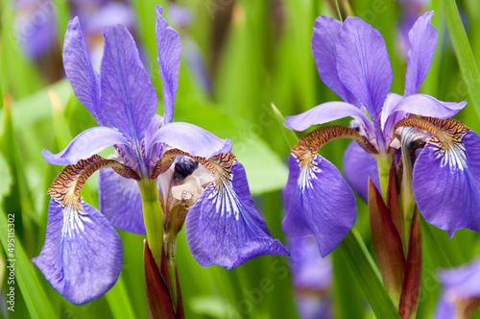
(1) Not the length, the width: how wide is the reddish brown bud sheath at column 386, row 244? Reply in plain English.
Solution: It's about 0.3 in across.
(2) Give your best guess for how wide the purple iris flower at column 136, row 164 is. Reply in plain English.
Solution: Close to 3.1 in.
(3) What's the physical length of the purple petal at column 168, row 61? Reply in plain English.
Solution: It's 1.4 in long.
